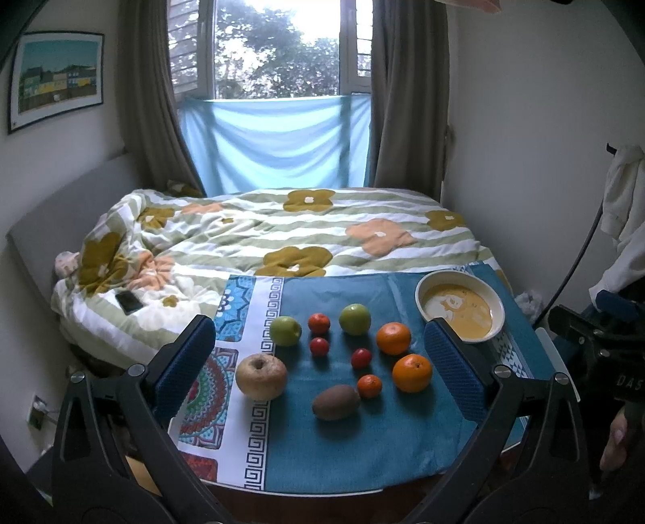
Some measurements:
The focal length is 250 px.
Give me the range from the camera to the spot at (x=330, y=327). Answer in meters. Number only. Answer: 0.425
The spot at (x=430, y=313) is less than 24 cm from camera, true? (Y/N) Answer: N
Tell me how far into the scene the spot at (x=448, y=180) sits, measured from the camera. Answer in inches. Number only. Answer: 56.9
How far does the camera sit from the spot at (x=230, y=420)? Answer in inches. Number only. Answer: 10.5
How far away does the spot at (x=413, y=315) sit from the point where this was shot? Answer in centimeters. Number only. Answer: 43.9
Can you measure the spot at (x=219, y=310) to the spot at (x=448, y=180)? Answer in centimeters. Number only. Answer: 153.7
